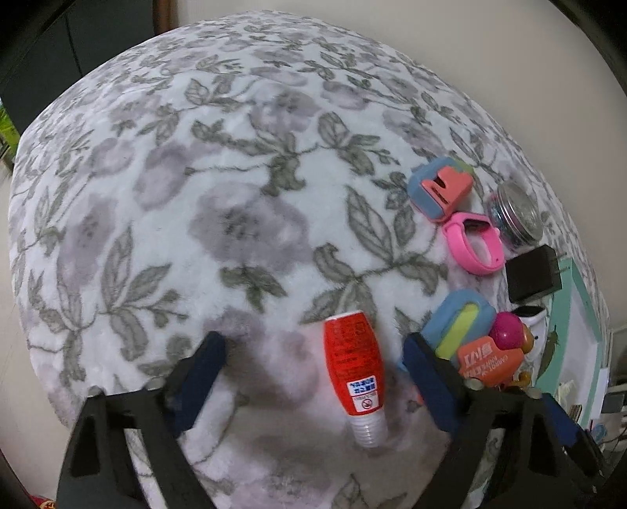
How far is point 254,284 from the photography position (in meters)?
0.129

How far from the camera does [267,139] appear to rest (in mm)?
163

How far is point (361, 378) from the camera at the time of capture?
0.342 feet

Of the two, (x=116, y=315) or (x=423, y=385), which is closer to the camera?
(x=423, y=385)

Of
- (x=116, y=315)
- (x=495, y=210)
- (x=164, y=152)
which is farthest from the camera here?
(x=495, y=210)

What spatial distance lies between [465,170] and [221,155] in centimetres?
21.3

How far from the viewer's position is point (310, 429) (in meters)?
0.109

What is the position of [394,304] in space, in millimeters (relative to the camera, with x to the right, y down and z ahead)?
(50, 22, 140)

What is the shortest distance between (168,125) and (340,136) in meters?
0.152

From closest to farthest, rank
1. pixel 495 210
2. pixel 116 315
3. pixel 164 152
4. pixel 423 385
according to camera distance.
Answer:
pixel 423 385 → pixel 116 315 → pixel 164 152 → pixel 495 210

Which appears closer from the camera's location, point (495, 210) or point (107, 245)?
point (107, 245)

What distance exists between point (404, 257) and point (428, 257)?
0.068 ft

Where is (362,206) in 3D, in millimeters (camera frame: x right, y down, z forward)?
(34, -42, 158)

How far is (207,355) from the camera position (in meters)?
0.091

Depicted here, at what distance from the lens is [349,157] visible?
0.171m

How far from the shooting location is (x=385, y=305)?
0.139m

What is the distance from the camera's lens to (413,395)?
0.124 meters

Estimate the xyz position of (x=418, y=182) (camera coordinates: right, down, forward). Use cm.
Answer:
(7.7, -6.3, 15.6)

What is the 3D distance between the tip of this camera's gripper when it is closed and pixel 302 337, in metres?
0.008

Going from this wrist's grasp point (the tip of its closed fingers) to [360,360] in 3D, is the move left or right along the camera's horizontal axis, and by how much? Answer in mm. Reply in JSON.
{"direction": "right", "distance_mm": 23}

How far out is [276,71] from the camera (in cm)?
20.4

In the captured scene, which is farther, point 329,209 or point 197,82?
point 197,82

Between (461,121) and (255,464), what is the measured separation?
0.425 metres

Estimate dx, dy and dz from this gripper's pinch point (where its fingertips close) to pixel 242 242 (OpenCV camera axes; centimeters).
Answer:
(-4.0, -5.0, 0.5)

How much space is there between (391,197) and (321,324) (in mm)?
106

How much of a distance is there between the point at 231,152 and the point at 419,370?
179 mm

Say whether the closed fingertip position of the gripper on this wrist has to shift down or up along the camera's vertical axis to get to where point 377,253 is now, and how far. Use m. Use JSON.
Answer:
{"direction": "up", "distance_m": 0.045}
